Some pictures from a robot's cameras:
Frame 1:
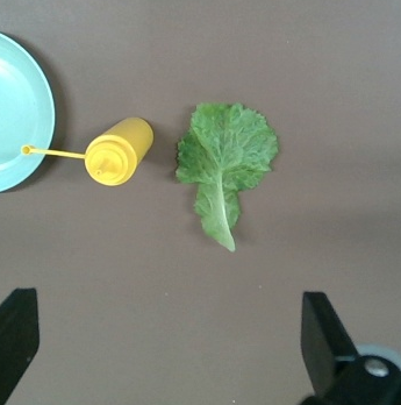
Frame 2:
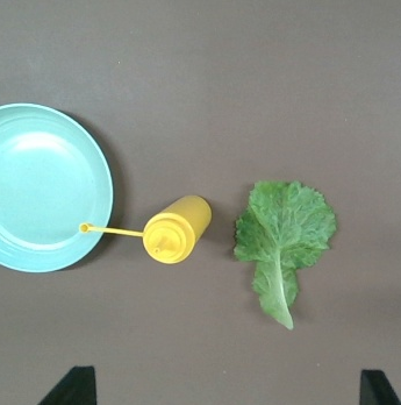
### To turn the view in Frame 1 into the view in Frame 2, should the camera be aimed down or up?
up

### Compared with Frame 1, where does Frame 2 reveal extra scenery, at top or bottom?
top

